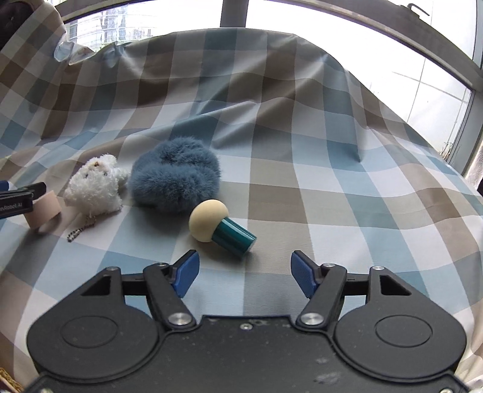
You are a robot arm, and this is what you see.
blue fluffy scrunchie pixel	column 177, row 175
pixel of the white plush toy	column 95, row 186
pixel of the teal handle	column 222, row 227
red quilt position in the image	Not in frame.
